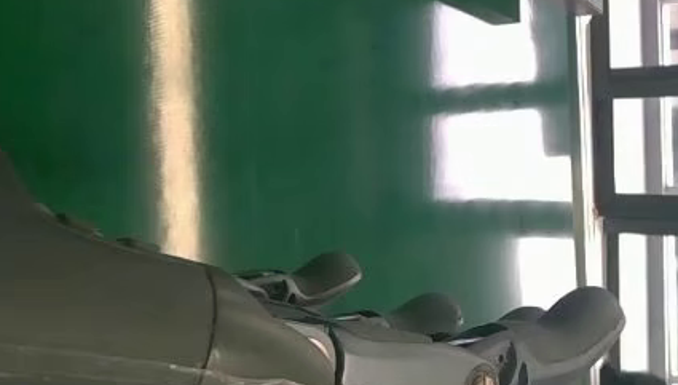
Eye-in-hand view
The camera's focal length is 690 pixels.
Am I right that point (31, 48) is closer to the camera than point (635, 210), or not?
Yes.
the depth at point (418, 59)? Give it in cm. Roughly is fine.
The range from the camera to point (418, 59) is 45 cm.
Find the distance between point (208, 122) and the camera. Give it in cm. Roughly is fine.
Judging by eye, point (208, 122) is 31 cm from the camera.
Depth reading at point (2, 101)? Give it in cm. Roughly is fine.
From the lens, point (2, 101) is about 24 cm away.
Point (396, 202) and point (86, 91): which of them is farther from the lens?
Of point (396, 202) and point (86, 91), the one with the larger depth is point (396, 202).
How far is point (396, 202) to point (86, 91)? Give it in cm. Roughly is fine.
The distance separating point (396, 202) and point (86, 91) is roughly 22 cm.
